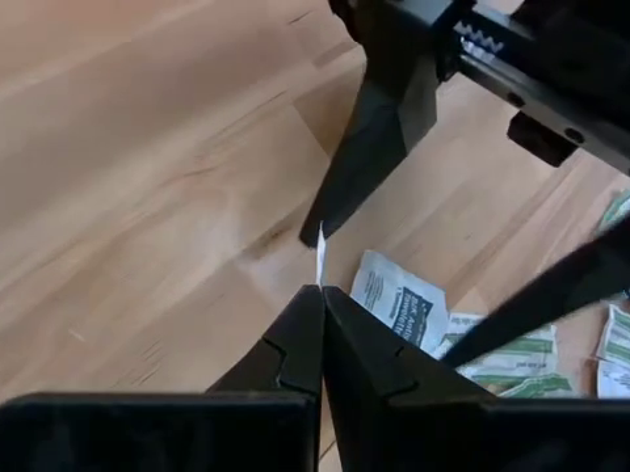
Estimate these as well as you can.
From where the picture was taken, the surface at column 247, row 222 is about 17.2 centimetres away.
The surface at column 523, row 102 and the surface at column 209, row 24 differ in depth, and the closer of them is the surface at column 523, row 102.
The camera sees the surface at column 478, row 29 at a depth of 13.3 centimetres.
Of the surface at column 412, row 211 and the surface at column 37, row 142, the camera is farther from the surface at column 412, row 211.
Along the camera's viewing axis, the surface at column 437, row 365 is 6.9 centimetres out.
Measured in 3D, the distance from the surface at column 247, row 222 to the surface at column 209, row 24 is 8.5 centimetres.
